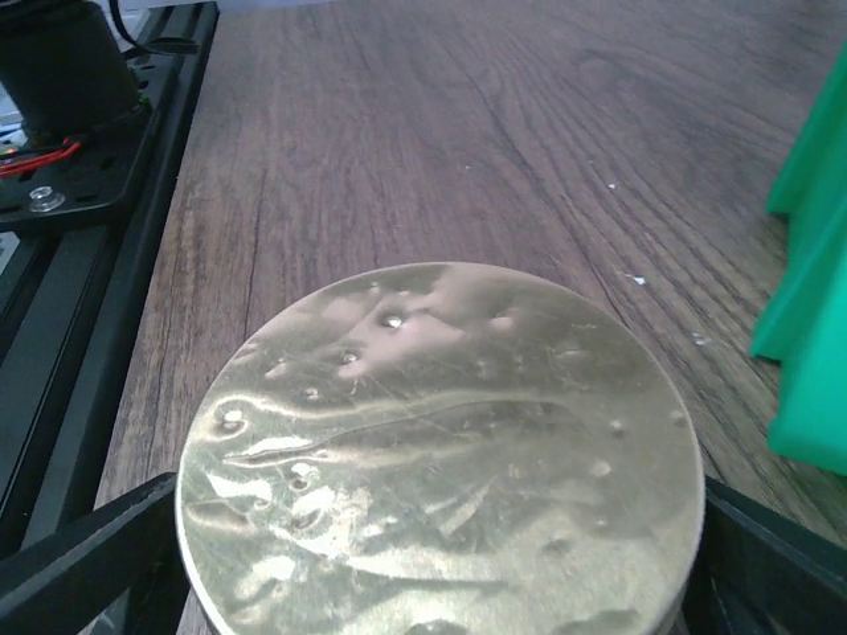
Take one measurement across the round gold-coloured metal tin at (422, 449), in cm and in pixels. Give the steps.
Physical size ≈ 8.0 cm
Endpoints: (184, 449), (696, 449)
Apparent size = 696 - 184 = 512 px
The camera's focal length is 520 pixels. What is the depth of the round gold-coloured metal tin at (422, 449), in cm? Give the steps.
Depth = focal length * physical size / apparent size = 520 * 8.0 / 512 = 8.1 cm
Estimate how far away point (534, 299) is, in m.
0.100
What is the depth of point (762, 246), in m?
0.214
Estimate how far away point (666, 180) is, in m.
0.252
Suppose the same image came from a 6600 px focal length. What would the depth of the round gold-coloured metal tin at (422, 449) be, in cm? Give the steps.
Depth = focal length * physical size / apparent size = 6600 * 8.0 / 512 = 103.1 cm
